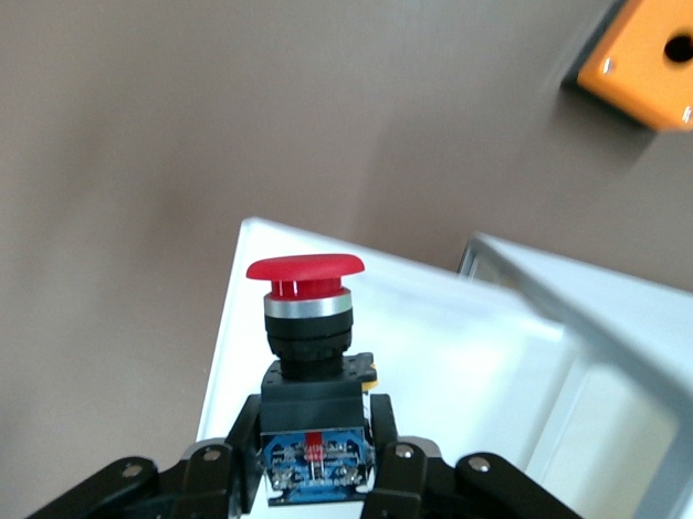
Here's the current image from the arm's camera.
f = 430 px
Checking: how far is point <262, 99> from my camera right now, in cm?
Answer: Its depth is about 36.6 centimetres.
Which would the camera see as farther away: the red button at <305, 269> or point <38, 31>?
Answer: Point <38, 31>.
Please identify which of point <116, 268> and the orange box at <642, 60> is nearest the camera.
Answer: That would be the orange box at <642, 60>.
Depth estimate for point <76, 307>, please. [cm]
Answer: Depth: 43.1 centimetres.
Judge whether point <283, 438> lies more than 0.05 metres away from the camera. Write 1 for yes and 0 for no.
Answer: 1
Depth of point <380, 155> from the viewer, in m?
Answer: Approximately 0.369 metres.
